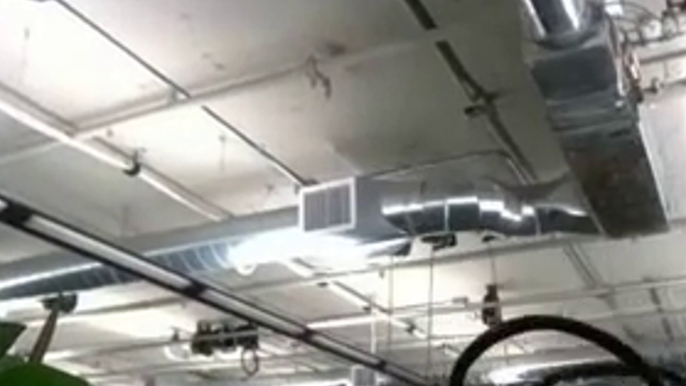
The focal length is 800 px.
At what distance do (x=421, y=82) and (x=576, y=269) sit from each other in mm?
2288

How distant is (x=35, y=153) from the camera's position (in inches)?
150.00

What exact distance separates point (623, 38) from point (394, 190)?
1.16 m

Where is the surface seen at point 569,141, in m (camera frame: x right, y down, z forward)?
(0.948, -0.209, 3.396)

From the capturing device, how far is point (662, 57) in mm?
3313

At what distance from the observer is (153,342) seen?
565.4 centimetres

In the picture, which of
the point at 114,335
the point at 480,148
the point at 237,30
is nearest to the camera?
the point at 237,30

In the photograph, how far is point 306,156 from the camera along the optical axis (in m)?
3.92

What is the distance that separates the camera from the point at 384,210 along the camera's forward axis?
3.67 m

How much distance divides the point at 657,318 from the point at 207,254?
3475mm

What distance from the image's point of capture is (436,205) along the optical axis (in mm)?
3681

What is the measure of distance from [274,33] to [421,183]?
39.33 inches

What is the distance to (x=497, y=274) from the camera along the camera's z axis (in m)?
5.31

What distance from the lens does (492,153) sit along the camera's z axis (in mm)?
3909

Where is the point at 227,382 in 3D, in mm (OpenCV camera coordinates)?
(-849, 1390, 5720)

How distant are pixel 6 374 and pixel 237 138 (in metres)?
3.60

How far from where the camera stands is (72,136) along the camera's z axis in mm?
3711

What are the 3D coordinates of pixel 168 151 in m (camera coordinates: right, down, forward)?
(-0.839, -0.193, 3.857)

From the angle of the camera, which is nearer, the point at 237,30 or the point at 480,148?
the point at 237,30

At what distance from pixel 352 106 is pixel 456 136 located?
1.740ft

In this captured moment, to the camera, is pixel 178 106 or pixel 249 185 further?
pixel 249 185

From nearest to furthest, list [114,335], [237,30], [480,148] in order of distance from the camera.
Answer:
[237,30] → [480,148] → [114,335]
